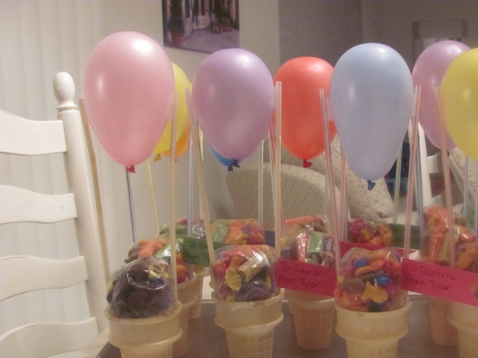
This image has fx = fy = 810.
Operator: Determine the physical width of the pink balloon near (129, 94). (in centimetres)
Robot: 7.8 cm
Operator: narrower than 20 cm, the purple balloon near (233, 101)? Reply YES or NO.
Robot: YES
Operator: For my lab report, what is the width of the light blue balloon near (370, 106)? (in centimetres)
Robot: 6.0 cm
